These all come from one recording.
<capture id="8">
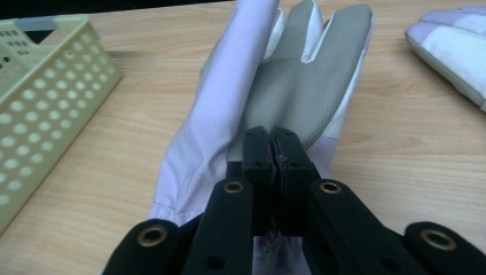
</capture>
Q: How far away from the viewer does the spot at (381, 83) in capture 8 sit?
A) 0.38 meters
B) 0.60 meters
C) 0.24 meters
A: C
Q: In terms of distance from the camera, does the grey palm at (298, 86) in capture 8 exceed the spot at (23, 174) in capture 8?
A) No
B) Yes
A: A
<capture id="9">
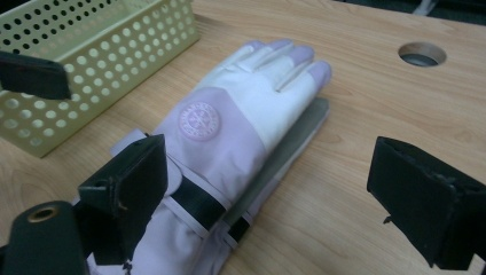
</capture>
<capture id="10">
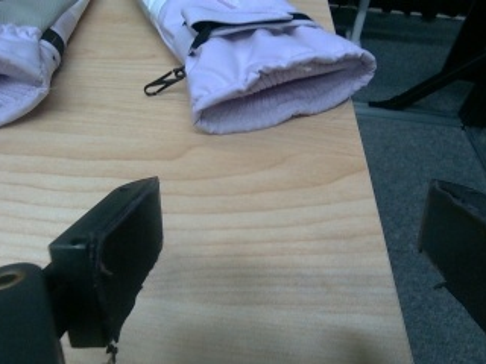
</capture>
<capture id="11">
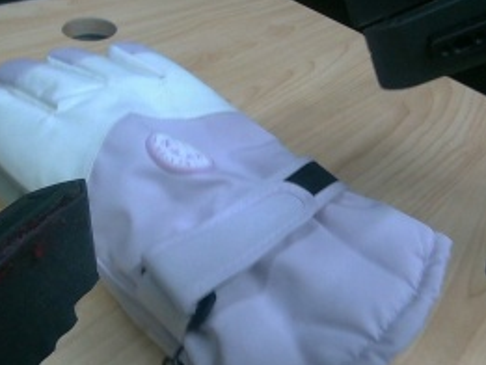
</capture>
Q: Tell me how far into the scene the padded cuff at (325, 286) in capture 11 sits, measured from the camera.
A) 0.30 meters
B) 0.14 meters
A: B
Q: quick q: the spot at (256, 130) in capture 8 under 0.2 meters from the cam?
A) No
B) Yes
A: B
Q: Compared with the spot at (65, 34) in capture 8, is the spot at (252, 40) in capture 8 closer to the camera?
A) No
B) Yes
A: B
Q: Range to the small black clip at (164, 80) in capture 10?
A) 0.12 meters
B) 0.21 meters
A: B
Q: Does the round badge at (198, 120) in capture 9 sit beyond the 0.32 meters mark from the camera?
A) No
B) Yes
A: A
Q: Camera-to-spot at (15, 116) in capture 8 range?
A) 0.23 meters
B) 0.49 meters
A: A
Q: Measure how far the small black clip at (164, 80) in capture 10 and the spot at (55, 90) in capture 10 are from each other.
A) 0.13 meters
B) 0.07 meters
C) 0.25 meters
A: B
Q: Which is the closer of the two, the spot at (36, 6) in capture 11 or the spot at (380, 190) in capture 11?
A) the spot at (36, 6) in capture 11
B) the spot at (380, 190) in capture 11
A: B
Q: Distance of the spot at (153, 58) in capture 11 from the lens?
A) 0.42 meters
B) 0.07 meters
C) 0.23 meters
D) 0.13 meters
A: C
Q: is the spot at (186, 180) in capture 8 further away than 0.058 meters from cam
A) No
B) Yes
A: B
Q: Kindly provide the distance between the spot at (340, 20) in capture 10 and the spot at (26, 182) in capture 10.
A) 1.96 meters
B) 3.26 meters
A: A
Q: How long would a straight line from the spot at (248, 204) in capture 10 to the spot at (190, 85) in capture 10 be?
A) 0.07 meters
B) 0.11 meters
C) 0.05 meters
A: A
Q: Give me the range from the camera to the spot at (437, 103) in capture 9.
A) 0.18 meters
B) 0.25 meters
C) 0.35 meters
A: B
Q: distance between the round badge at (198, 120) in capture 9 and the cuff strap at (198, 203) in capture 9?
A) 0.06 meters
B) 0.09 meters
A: A
